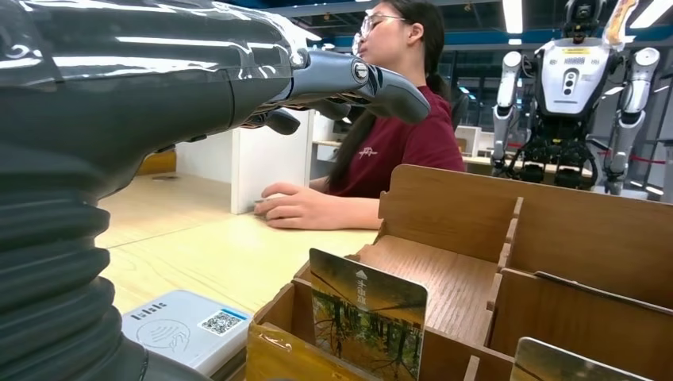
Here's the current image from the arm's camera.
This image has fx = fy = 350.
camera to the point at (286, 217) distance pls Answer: I'd say 54.3 cm.
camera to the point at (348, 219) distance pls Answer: I'd say 55.9 cm.
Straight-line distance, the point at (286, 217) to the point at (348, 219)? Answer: The distance is about 9.9 cm.
